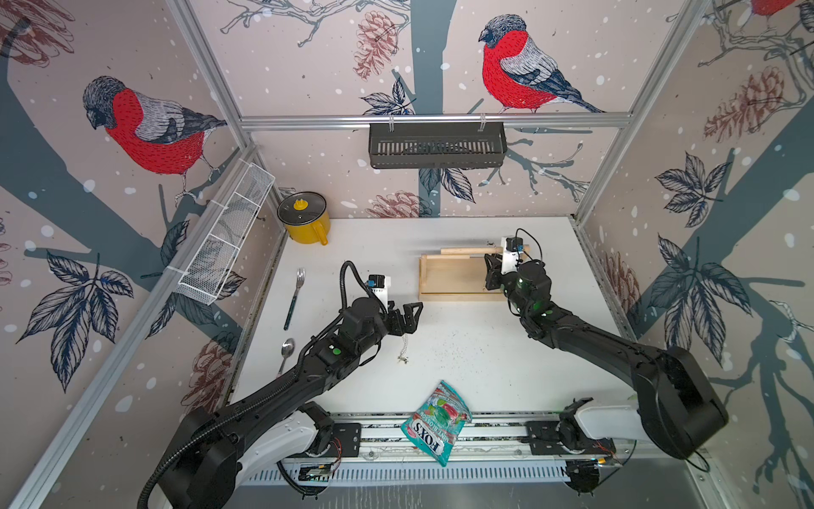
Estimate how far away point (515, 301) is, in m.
0.707
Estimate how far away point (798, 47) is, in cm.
51.0
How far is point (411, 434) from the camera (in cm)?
74.6
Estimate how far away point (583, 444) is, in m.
0.681
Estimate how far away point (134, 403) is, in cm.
61.1
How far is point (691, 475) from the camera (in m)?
0.708
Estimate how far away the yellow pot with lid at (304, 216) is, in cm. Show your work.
Actual size ~ 19.5 cm
Opposite edges: (300, 242), (307, 191)
Size in pixels = sqrt((307 - 300)**2 + (242 - 191)**2) = 51 px
Focal length ~ 310 px
Distance = focal length * actual size / size in pixels = 310 * 19.5 / 51 = 118.5 cm
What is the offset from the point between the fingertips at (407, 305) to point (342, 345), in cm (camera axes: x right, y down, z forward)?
-12.8, 4.7, -17.7
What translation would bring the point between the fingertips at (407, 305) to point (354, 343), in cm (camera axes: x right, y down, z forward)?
-9.9, 3.6, -20.1
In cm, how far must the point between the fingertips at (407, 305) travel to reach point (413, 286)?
22.7
